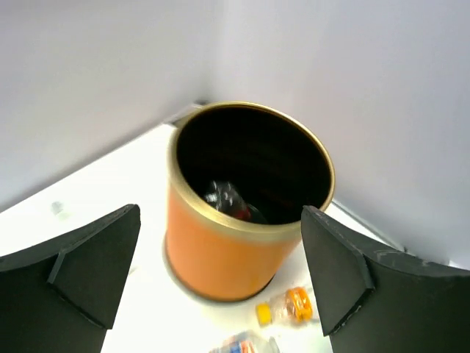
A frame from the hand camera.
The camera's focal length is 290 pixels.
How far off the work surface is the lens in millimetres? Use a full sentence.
The camera is 532 mm above the work surface.
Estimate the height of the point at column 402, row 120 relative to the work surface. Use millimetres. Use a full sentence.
Relative to the work surface, the height of the point at column 402, row 120 is 235 mm.
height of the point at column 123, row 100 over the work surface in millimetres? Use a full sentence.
Relative to the work surface, the height of the point at column 123, row 100 is 111 mm.
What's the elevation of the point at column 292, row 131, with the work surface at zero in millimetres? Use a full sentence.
Measured up from the work surface, the point at column 292, row 131 is at 244 mm.
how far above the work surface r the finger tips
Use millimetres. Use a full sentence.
The tool tip's height over the work surface is 405 mm.
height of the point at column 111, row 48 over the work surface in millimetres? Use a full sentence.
Relative to the work surface, the height of the point at column 111, row 48 is 231 mm.
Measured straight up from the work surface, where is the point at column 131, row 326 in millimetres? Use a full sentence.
Relative to the work surface, the height of the point at column 131, row 326 is 0 mm.
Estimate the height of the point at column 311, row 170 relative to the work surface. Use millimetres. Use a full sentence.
Measured up from the work surface, the point at column 311, row 170 is at 222 mm.
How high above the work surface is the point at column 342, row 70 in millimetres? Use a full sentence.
Relative to the work surface, the height of the point at column 342, row 70 is 259 mm.
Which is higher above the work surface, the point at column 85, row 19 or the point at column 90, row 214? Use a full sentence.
Of the point at column 85, row 19 and the point at column 90, row 214, the point at column 85, row 19 is higher.
